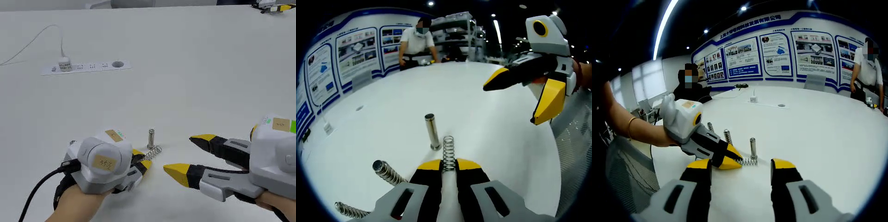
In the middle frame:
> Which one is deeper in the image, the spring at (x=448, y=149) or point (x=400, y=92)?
Point (x=400, y=92)
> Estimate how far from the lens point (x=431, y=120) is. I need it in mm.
110 mm
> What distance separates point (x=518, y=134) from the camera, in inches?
5.8 in
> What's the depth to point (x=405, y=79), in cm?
54.1 cm
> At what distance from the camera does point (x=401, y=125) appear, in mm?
189 mm
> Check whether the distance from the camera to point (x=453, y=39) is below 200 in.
Yes
